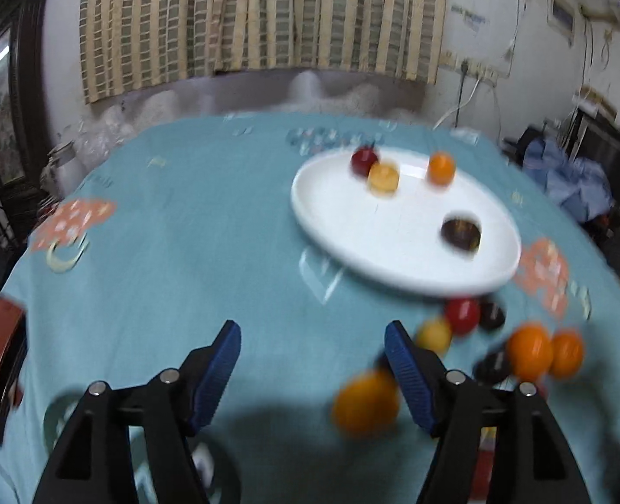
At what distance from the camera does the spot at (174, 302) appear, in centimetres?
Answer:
18.7 centimetres
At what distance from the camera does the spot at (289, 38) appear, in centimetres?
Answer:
68.4 centimetres
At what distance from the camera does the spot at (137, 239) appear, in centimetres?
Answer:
23.4 centimetres
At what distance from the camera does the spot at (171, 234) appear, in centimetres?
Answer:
24.4 centimetres
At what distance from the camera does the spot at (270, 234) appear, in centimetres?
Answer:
25.2 centimetres
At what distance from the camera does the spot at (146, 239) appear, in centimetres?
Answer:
23.6 centimetres
